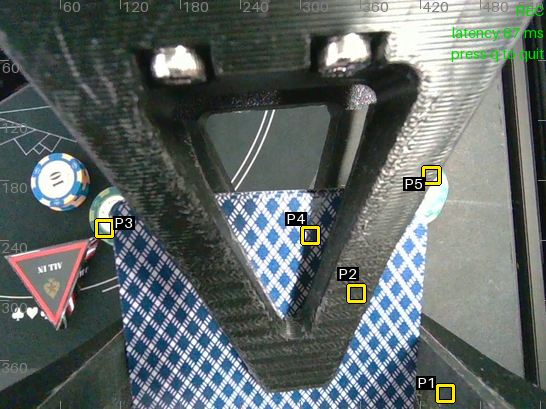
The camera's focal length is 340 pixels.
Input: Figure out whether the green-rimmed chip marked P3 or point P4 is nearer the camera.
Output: point P4
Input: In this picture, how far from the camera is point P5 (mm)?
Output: 51 millimeters
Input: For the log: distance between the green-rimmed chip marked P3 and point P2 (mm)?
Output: 216 millimeters
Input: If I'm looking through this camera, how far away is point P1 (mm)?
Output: 62 millimeters
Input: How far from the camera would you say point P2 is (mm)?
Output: 60 millimeters
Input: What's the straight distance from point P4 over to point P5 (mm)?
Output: 26 millimeters
